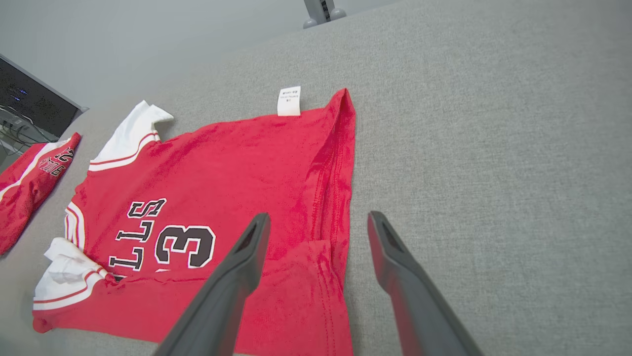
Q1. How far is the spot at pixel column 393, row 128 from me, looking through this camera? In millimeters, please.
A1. 230

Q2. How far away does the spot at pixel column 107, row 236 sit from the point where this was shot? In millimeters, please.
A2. 298

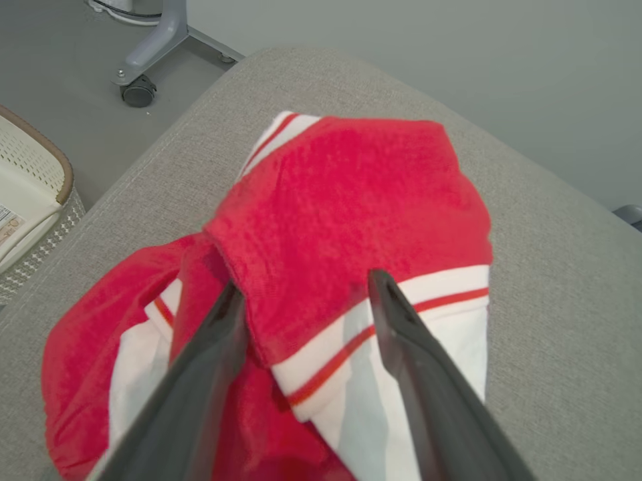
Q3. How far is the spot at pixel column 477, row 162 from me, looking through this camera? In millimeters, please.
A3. 323

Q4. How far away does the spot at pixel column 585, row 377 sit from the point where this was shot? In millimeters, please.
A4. 244

